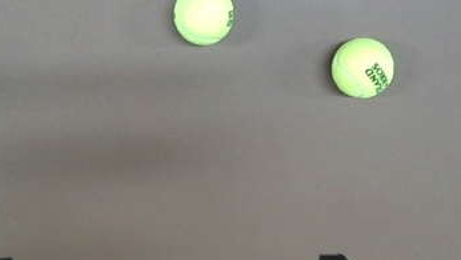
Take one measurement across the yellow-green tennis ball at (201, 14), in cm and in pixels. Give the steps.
Real size ≈ 6.5 cm
Edge pixels: (173, 14), (232, 14)
Size in pixels = 232 - 173 = 59 px
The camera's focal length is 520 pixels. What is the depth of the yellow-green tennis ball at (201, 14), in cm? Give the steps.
Depth = focal length * real size / size in pixels = 520 * 6.5 / 59 = 57.3 cm
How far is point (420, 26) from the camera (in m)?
0.606
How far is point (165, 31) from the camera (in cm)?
61.9
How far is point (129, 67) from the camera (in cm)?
62.8
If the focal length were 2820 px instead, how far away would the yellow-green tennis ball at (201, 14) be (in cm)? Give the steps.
Depth = focal length * real size / size in pixels = 2820 * 6.5 / 59 = 310.7 cm
